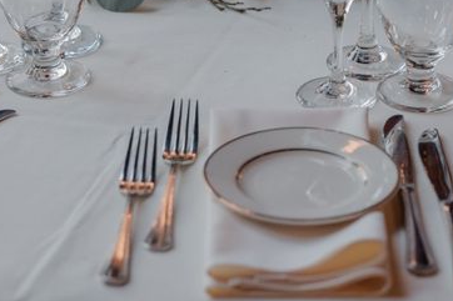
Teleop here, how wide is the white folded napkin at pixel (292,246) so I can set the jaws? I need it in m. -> approx. 0.157 m
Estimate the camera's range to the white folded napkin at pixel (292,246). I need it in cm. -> approx. 143.7 cm
